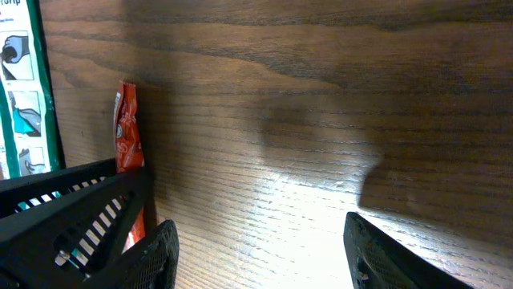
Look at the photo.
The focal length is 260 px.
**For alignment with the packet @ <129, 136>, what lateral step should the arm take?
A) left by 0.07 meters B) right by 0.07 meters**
A)

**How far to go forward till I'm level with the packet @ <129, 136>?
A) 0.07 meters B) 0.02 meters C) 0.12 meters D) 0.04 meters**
A)

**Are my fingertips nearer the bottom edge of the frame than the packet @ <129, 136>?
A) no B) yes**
B)

